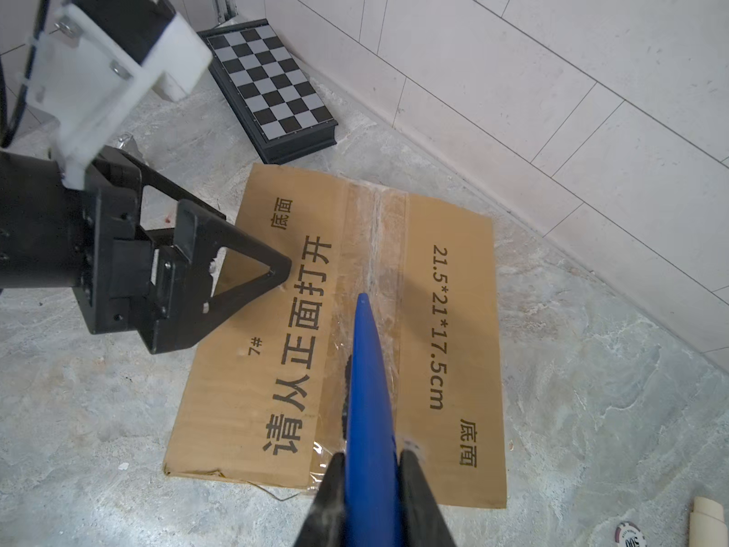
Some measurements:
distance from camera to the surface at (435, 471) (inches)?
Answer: around 7.1 in
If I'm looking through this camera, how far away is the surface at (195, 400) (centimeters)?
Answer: around 17.5 cm
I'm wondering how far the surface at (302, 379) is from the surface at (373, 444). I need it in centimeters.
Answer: around 11.8 cm
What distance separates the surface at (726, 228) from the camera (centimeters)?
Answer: around 38.5 cm
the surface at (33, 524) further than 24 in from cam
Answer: no
